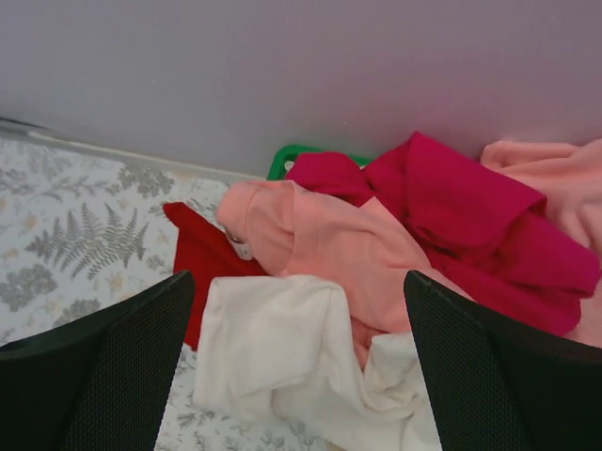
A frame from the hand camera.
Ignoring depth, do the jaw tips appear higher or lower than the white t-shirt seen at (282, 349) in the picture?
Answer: higher
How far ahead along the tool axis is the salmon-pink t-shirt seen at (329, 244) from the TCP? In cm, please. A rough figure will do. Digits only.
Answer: 10
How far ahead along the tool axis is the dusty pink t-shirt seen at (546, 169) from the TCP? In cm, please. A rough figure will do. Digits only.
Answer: 14
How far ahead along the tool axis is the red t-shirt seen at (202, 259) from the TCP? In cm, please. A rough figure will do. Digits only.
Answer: 9
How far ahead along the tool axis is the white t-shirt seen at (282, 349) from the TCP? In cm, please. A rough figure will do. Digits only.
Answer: 3
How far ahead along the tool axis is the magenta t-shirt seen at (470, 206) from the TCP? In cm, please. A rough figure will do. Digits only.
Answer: 11
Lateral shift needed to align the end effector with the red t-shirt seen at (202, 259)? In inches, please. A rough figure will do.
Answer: 3 left
